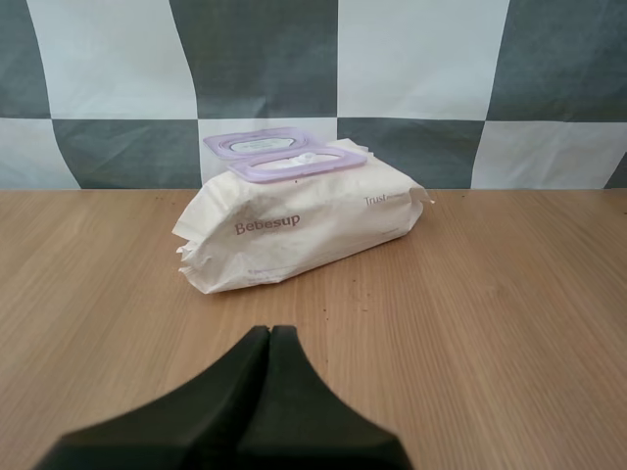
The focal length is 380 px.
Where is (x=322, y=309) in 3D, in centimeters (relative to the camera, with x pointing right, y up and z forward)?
(0.5, -5.5, 29.4)

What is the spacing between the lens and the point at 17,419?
0.221 m

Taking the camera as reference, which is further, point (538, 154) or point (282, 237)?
point (538, 154)

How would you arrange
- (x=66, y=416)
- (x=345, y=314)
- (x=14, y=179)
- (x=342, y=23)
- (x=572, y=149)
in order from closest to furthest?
(x=66, y=416) < (x=345, y=314) < (x=342, y=23) < (x=572, y=149) < (x=14, y=179)

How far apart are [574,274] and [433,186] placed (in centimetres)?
17.7

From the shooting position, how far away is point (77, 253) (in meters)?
0.347

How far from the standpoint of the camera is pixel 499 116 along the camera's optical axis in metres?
0.398

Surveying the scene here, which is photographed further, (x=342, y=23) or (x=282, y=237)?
(x=342, y=23)

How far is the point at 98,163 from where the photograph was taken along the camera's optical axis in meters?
0.438

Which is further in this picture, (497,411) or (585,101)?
(585,101)

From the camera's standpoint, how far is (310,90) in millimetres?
406

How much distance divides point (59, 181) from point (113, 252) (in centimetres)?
17.9

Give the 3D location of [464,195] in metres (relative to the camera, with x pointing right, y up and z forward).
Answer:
(0.173, 0.051, 0.440)

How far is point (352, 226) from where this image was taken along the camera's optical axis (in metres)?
0.321

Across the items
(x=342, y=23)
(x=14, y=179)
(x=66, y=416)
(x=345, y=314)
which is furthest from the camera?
(x=14, y=179)

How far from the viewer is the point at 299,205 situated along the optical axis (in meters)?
0.306

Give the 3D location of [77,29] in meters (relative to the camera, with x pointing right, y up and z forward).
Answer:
(-0.238, 0.209, 0.375)

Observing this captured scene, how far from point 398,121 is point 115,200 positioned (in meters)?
0.328

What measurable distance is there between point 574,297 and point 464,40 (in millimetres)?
254

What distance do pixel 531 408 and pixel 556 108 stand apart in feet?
1.013

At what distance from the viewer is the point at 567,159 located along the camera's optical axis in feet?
1.386

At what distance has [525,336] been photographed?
273mm

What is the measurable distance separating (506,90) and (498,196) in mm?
117
